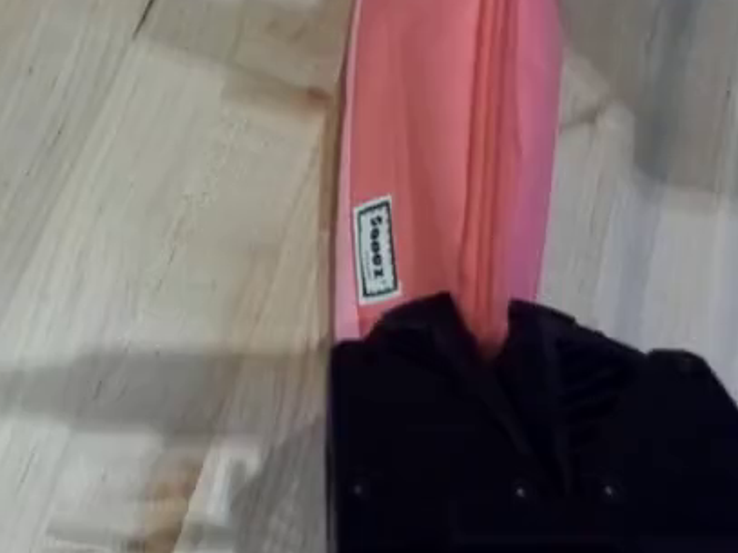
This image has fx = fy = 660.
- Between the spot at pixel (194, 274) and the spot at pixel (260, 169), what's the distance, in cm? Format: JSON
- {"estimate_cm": 5.4}
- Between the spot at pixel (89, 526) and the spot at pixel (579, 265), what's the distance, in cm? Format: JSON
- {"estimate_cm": 22.7}
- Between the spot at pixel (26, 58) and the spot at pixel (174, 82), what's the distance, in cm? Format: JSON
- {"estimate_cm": 6.3}
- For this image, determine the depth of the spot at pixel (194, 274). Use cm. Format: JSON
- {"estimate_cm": 26.4}
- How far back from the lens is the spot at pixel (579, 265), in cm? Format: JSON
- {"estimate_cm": 30.1}
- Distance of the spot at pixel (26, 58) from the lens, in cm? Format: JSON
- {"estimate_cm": 26.9}
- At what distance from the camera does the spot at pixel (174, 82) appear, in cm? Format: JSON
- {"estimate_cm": 28.1}
